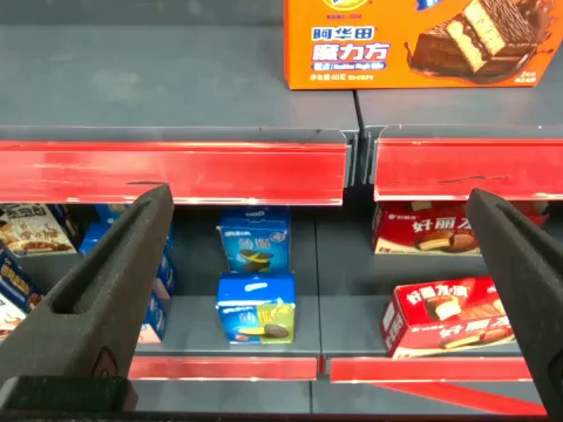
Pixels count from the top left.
Input: I'm trying to figure out if the point at (131, 101) or the point at (543, 274) is closer to the camera. Which?
Output: The point at (543, 274).
Input: Tell me how far into the scene the point at (210, 67) sits, measured from the camera.
Output: Around 29.3 centimetres.
Input: Find the depth of the point at (151, 133).
Output: Around 24.8 centimetres.
Input: Is distance camera to the point at (241, 163) smaller than 40 centimetres?
Output: Yes.
Input: What's the range from the camera to the point at (458, 174)?
Output: Around 24.7 centimetres.
Input: I need to know: is the point at (66, 108) over 18 centimetres from the camera?
Output: Yes.
